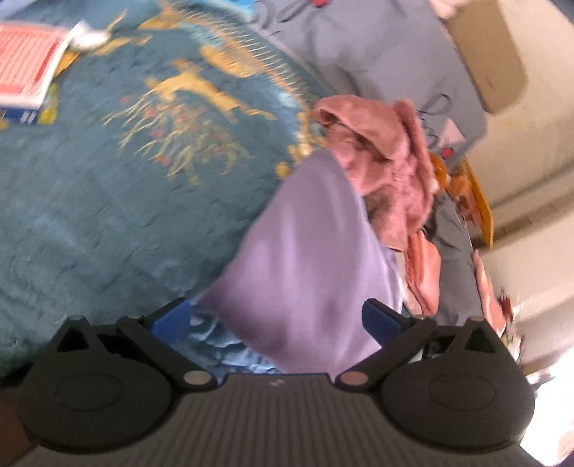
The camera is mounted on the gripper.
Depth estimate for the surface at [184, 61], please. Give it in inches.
About 11.4 in.
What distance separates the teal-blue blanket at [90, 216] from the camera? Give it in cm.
About 15.7 cm.
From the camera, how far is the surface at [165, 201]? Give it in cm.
About 20.7 cm.
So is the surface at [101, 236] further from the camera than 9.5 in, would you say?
No.
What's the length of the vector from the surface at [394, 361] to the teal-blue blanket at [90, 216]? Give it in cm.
About 19.9 cm.
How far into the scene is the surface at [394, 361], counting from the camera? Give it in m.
About 0.065 m.
